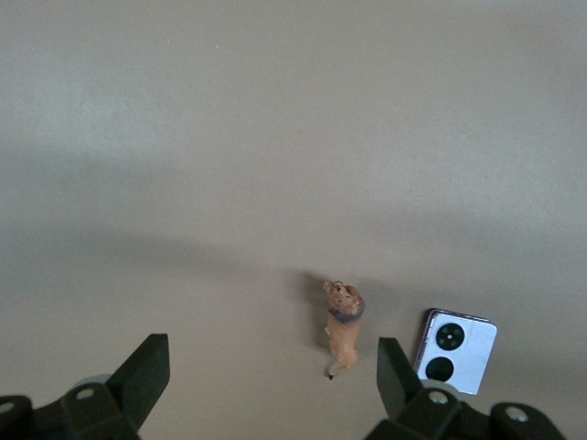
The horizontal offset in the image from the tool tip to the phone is 18.3 cm right.
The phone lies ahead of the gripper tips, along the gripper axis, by 21.0 cm.
